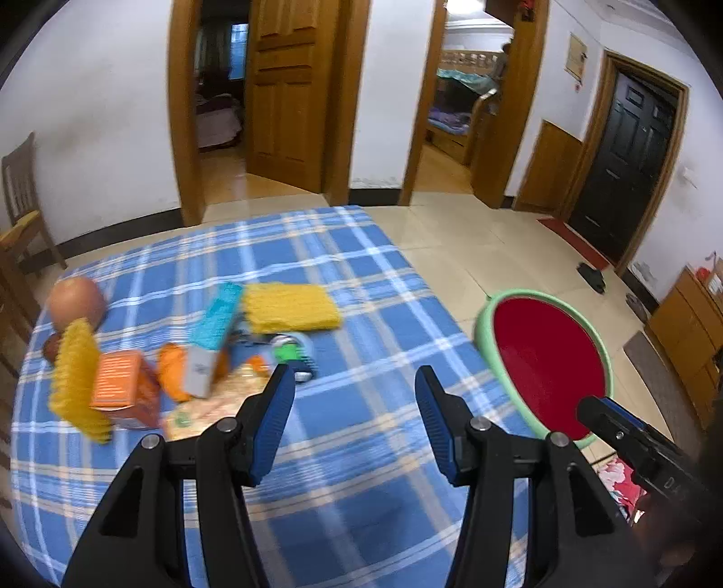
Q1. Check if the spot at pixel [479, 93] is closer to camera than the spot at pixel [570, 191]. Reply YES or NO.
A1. NO

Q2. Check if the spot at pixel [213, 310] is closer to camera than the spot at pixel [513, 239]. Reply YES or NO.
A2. YES

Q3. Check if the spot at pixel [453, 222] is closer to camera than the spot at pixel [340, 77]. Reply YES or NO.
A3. NO

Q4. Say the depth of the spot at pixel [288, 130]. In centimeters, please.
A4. 158 centimetres.

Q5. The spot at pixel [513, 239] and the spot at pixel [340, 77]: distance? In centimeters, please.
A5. approx 150 centimetres

